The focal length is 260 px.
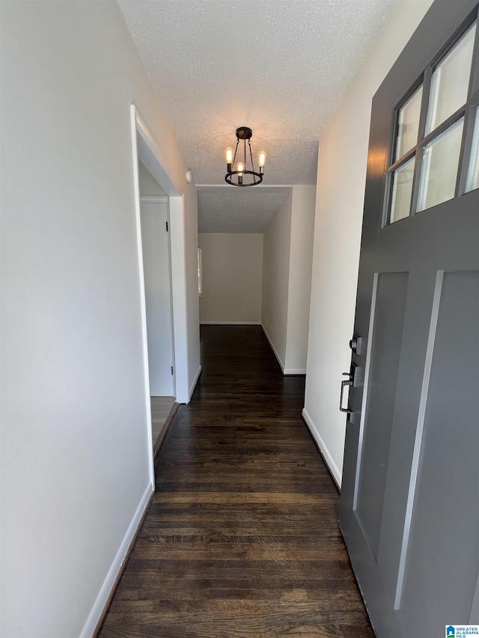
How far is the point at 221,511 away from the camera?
1555 mm

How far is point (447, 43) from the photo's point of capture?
728 mm

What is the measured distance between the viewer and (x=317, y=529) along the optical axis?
1.45 m

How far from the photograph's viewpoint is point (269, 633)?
1025 millimetres

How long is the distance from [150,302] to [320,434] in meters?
2.05

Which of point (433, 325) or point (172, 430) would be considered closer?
point (433, 325)

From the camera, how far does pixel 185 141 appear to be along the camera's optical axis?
2.29 m

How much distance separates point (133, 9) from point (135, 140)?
49 cm

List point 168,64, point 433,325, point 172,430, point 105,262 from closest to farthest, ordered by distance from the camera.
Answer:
point 433,325 < point 105,262 < point 168,64 < point 172,430

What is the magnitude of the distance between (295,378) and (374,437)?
264cm

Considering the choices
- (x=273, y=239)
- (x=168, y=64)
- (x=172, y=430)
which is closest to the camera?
(x=168, y=64)

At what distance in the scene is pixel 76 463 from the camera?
2.94 feet

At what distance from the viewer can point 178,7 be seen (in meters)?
1.14

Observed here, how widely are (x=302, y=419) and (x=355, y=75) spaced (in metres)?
2.62

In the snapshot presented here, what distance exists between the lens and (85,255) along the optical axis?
95 cm

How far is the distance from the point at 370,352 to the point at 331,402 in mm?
935

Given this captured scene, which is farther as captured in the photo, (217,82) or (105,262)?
(217,82)

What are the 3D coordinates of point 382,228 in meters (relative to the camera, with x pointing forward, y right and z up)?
(1.05, 0.57, 0.36)

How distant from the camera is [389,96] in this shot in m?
1.03

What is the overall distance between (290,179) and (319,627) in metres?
3.57

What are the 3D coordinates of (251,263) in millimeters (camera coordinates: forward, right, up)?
(7250, 320, 1527)

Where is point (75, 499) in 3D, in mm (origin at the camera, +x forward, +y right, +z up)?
(891, -556, -611)
